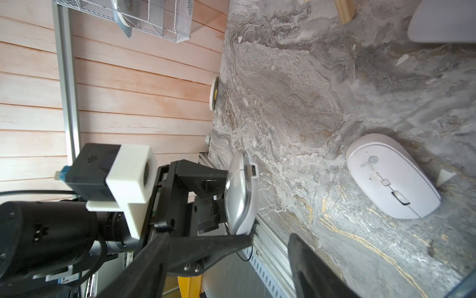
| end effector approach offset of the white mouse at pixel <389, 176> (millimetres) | 98 |
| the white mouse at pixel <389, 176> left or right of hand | right |
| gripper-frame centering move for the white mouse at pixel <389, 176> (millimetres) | 187 right, then 27 down |
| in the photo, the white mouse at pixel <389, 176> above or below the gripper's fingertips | above |
